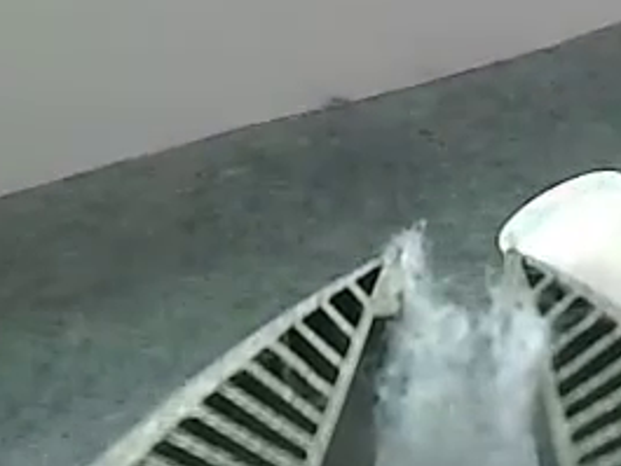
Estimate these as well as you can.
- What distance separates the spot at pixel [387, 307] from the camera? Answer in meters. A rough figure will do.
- 0.13 meters
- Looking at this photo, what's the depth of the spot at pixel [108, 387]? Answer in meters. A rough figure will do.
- 0.46 meters
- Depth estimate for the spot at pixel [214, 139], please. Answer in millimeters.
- 630 millimeters
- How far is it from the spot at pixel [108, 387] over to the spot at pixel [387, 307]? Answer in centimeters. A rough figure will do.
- 35 centimeters
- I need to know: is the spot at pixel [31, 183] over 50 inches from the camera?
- no
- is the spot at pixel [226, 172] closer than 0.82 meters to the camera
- yes
